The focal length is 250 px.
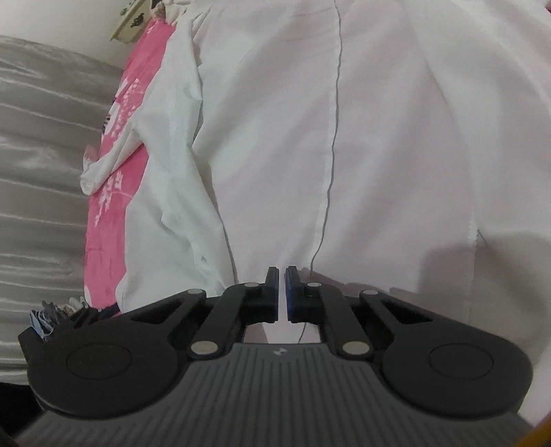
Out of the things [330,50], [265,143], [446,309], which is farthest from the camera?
[265,143]

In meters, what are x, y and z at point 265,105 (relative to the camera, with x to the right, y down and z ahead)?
(-0.011, -0.088, 0.202)

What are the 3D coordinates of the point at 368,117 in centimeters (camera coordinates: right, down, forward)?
(5.4, -5.6, 14.1)

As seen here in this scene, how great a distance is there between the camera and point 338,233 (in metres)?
0.15

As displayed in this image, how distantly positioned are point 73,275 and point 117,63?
4.465 feet

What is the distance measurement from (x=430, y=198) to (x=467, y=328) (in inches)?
3.14

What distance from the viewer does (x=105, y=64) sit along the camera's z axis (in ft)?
3.80

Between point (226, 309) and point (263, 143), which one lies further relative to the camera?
point (263, 143)

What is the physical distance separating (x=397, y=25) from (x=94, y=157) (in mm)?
694

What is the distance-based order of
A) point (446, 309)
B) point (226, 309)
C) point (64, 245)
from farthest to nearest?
1. point (64, 245)
2. point (446, 309)
3. point (226, 309)

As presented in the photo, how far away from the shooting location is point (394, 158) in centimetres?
13.2

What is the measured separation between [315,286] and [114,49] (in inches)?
74.21

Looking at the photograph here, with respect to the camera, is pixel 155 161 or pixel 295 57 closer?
pixel 295 57

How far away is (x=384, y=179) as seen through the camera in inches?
5.34

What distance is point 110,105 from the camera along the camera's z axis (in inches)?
47.56

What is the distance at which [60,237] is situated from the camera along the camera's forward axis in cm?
104.1

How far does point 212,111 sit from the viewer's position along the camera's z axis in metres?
0.24

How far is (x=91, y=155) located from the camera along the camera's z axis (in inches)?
20.75

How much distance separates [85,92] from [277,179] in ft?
5.21

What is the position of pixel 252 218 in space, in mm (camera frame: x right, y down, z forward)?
(-20, 6, 198)

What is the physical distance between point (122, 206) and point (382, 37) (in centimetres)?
45.0

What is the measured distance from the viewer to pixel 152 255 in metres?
0.28

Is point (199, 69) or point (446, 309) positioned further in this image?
point (199, 69)
